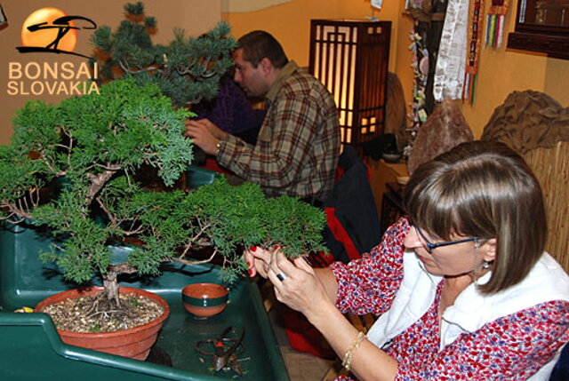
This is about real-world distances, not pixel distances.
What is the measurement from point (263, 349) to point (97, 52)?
301cm

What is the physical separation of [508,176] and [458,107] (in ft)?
6.56

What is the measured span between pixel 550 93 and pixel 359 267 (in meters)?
1.26

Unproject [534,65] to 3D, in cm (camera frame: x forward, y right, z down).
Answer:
(266, 103, -51)

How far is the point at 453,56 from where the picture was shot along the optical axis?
3.27 metres

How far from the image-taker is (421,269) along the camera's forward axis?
1631mm

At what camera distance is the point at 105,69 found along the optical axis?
275 cm

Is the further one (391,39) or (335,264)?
(391,39)

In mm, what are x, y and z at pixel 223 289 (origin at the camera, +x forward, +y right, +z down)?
(1794, -168, 275)

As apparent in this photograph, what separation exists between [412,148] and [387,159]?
1.27 metres

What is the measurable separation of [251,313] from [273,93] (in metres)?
1.87

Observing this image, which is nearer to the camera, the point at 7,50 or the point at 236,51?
the point at 236,51

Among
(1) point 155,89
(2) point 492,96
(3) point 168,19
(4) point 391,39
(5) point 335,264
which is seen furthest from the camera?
(4) point 391,39

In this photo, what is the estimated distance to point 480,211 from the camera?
51.9 inches

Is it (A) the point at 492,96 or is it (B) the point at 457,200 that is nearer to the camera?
(B) the point at 457,200

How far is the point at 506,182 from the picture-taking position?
1.31 metres

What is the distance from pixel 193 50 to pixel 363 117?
2.66 metres

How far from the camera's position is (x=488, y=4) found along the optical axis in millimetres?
3086

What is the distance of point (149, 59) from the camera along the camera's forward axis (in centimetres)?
250

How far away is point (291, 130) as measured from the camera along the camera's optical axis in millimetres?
3105

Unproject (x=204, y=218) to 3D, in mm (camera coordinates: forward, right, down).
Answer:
(1372, -168, 58)

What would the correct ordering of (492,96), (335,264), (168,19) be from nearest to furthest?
1. (335,264)
2. (492,96)
3. (168,19)

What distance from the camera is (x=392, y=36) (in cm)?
558
